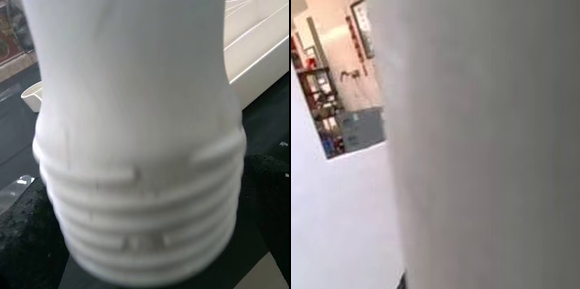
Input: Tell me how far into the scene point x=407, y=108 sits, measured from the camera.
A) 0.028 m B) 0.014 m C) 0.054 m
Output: C
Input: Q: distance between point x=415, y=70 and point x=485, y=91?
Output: 0.008 m
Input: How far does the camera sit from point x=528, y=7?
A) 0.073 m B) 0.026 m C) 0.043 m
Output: C
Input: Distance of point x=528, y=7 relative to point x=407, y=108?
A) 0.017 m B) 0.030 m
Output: A
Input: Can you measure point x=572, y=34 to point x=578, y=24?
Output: 0.001 m
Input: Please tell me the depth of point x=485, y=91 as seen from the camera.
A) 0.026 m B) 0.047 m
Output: B
